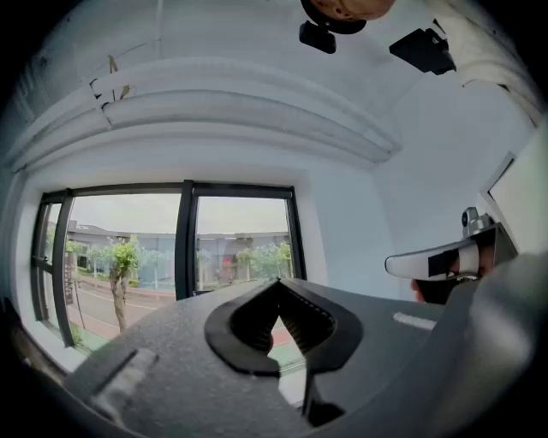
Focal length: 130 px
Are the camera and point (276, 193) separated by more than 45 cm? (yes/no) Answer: yes
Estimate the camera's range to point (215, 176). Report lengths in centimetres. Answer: The depth is 88.2 cm.
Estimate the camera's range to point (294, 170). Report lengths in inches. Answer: I'd say 35.4 in.
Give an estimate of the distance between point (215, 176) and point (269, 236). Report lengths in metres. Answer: Around 0.623 m.
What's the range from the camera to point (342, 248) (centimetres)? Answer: About 80.1 cm from the camera.
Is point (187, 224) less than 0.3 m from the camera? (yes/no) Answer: no
